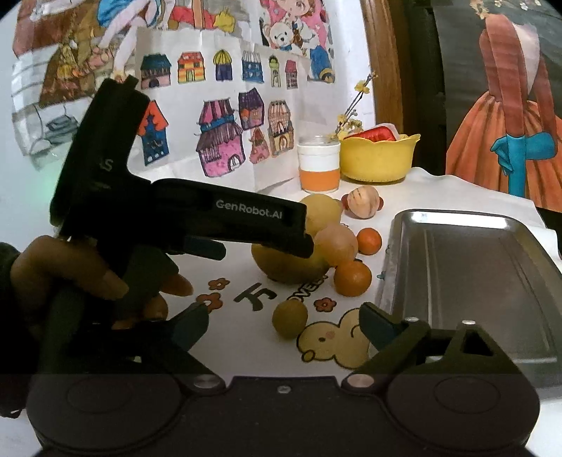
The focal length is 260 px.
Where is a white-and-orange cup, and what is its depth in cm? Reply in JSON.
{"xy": [319, 153], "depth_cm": 45.8}
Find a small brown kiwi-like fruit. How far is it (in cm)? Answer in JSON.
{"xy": [289, 318], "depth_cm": 17.9}
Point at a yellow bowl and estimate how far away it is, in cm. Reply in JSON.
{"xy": [365, 161], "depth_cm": 48.5}
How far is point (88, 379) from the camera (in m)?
0.04
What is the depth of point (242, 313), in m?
0.21
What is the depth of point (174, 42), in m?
0.25
